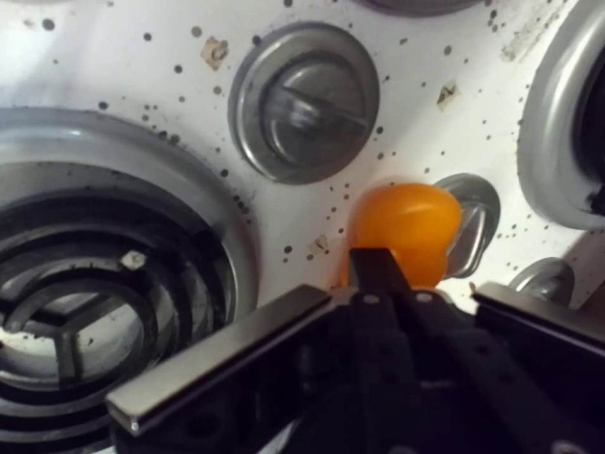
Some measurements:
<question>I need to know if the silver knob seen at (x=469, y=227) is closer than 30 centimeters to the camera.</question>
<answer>Yes</answer>
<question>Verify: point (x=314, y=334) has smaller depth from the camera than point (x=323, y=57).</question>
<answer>Yes</answer>
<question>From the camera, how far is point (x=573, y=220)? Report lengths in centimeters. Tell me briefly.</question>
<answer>Somewhere near 23.3 centimeters.</answer>
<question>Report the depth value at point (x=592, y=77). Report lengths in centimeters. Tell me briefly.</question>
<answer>Somewhere near 18.6 centimeters.</answer>
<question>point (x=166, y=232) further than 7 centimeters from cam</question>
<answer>Yes</answer>
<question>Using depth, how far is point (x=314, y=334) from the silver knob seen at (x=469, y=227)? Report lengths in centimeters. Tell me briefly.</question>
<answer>Roughly 11.2 centimeters.</answer>
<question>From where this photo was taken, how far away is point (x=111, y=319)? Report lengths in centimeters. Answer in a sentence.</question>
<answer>I'd estimate 16.0 centimeters.</answer>
